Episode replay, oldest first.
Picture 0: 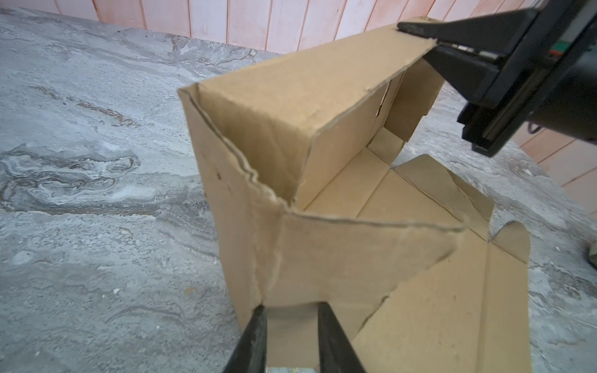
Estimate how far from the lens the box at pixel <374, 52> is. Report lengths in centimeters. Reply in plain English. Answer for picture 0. Approximately 12.2 cm.
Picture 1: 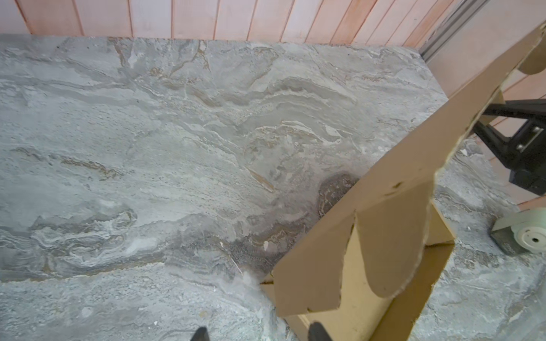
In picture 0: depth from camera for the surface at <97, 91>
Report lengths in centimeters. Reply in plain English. Estimated at 26.0 cm.
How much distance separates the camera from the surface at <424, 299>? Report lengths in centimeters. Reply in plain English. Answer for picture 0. It's roughly 21.6 cm from the lens.
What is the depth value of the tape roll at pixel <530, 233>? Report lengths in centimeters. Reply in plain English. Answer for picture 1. About 47.3 cm.
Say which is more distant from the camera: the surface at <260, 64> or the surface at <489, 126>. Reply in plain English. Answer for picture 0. My answer is the surface at <489, 126>.
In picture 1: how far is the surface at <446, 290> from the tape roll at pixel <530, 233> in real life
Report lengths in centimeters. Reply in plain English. Best guess: 18.8 cm.
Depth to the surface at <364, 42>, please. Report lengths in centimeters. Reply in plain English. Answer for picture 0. Around 13.3 cm.
